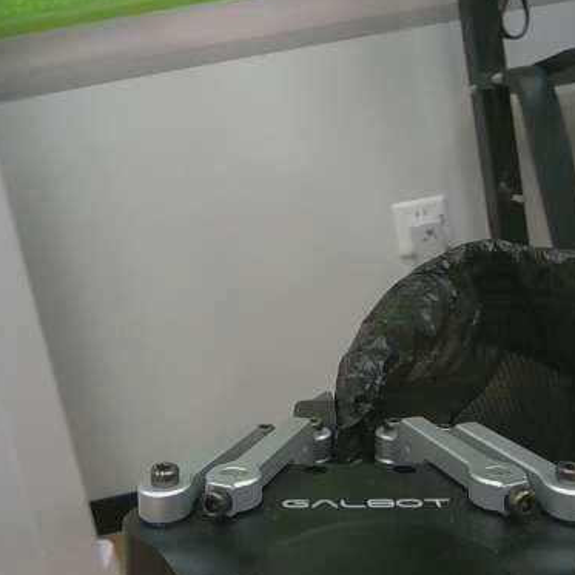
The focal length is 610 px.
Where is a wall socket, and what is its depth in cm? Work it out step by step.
Position in the image: (424, 216)
Endpoints: (397, 233), (448, 225)
Span in pixels = sqrt((448 - 397)^2 + (233 - 225)^2) = 52 px
Real span ≈ 8.1 cm
Depth = focal length * real span / span in pixels = 610 * 8.1 / 52 = 95.0 cm
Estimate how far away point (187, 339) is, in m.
0.943
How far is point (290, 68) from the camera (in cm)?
89.8
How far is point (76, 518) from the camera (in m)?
0.658
